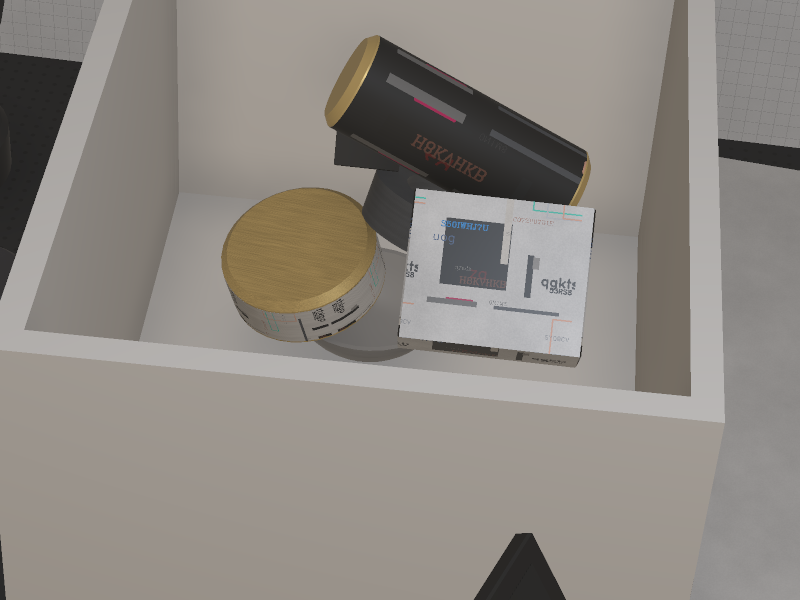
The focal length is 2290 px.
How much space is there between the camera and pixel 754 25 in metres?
1.635

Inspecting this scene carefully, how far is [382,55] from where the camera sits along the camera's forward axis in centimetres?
115.5

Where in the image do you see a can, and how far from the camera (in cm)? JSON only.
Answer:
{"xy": [303, 264], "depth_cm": 121.5}

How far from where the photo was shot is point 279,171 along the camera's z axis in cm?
134.4

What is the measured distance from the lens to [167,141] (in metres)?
1.292

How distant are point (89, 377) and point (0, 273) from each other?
7.14 inches

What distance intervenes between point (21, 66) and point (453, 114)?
403mm

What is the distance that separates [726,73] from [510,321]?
0.586 meters

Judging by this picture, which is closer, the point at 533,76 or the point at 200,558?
the point at 200,558

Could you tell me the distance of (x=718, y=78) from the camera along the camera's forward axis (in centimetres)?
166.7

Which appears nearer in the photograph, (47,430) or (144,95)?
(47,430)

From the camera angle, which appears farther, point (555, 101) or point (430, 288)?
point (555, 101)

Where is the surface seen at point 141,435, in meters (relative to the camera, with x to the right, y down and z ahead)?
(-0.107, 0.056, 0.951)

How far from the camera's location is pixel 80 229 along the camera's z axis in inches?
41.11

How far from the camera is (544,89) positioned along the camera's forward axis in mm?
1290

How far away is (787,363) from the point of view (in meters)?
1.278

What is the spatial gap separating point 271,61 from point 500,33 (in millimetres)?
131

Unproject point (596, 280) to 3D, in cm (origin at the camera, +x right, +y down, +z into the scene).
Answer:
(11.3, -1.1, 131.9)
